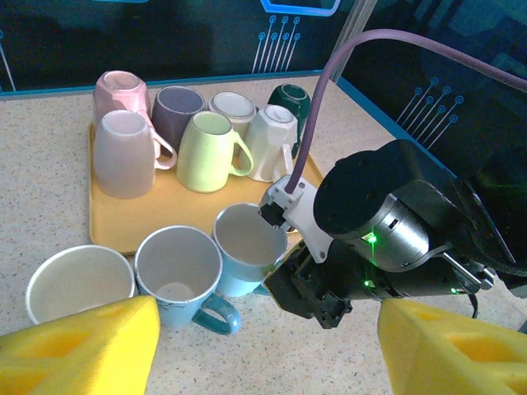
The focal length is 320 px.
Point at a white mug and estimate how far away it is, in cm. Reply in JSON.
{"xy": [272, 132], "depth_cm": 48.4}
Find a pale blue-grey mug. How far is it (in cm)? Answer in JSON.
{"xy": [178, 267], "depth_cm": 36.5}
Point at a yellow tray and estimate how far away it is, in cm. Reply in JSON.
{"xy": [121, 224], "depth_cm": 42.2}
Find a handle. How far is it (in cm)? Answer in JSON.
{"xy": [215, 304], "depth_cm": 30.2}
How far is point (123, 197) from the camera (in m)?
0.444
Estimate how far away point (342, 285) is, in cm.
26.2
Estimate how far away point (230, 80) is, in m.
0.767
